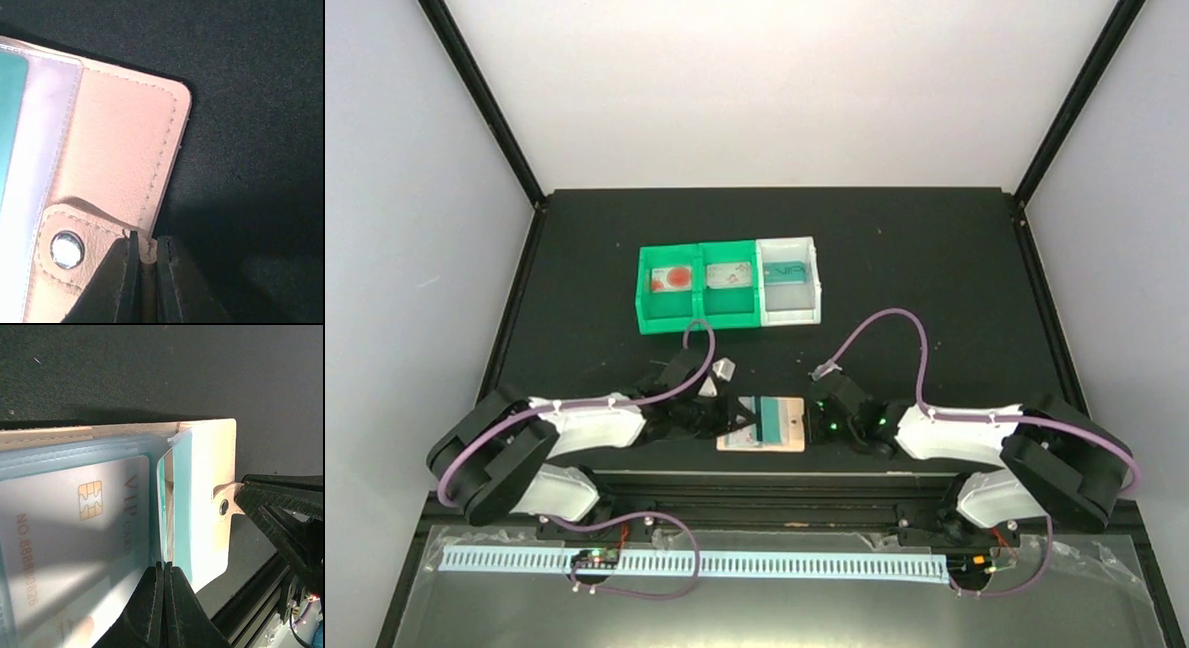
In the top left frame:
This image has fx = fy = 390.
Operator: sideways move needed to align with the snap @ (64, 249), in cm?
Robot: left by 2.2
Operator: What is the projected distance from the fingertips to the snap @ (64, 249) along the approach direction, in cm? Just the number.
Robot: 0.7
